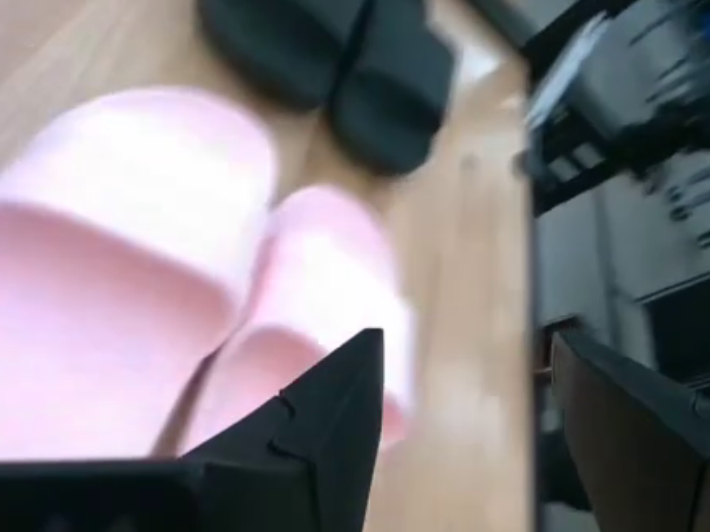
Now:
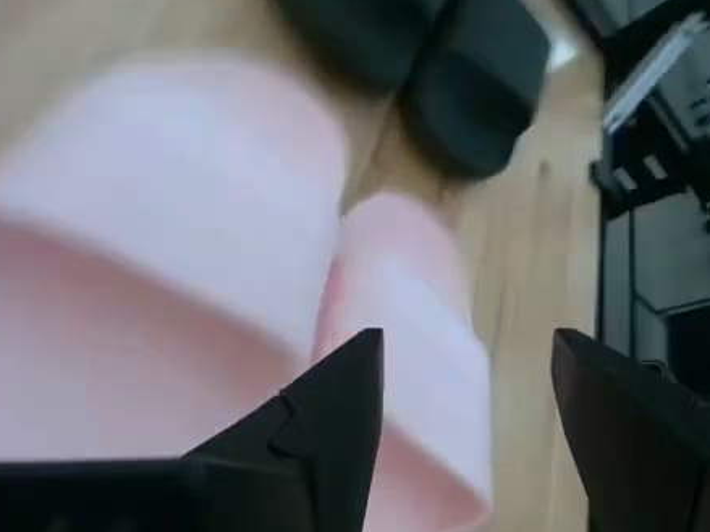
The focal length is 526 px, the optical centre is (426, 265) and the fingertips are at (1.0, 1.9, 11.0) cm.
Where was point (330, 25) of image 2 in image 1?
[256, 57]
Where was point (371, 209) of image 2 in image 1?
[302, 199]
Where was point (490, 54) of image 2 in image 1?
[397, 70]
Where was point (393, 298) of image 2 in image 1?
[325, 268]
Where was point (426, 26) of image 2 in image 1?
[339, 52]
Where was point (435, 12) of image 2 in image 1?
[345, 40]
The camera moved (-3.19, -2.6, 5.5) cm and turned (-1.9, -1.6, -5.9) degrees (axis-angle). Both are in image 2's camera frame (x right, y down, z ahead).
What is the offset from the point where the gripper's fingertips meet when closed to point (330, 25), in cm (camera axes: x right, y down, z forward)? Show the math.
Same point in image 1: (256, 57)
Lens distortion: small
Corrected for the turn = (256, 57) rotated by (1.9, 1.6, 5.9) degrees = (293, 23)
Parallax in x = 293 - 330 = -37 px
Pixels from centre = 293 - 426 = -133 px
Depth = (focal length * move right - pixels from centre * move ahead) / parallax = (526 * (-3.19) - (-133) * 5.5) / (-37) = (-1677.94 - (-731.5)) / (-37) = -946.44 / (-37) = 25.6 cm
Right of the camera = (x - centre x) * depth / focal length = (330 - 426) * 25.6 / 526 = -4.7 cm
Down from the camera = (y - centre y) * depth / focal length = (25 - 265) * 25.6 / 526 = -11.7 cm
From the fingertips = (right, down, depth) - fingertips = (-4.7, -11.7, 25.6) - (1.0, 1.9, 11.0) = (-5.7, -13.6, 14.6) cm
Would the fingertips close on that exact spot? no
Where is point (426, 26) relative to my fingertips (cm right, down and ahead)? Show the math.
Same point in image 1: (339, 52)
Lens distortion: small
Corrected for the turn = (339, 52) rotated by (1.9, 1.6, 5.9) degrees = (376, 25)
Parallax in x = 376 - 426 = -50 px
Pixels from centre = 376 - 426 = -50 px
Depth = (focal length * move right - pixels from centre * move ahead) / parallax = (526 * (-3.19) - (-50) * 5.5) / (-50) = (-1677.94 - (-275)) / (-50) = -1402.94 / (-50) = 28.1 cm
Right of the camera = (x - centre x) * depth / focal length = (426 - 426) * 28.1 / 526 = 0.0 cm
Down from the camera = (y - centre y) * depth / focal length = (26 - 265) * 28.1 / 526 = -12.8 cm
From the fingertips = (right, down, depth) - fingertips = (0.0, -12.8, 28.1) - (1.0, 1.9, 11.0) = (-1.0, -14.7, 17.1) cm
Would the fingertips close on that exact spot? no
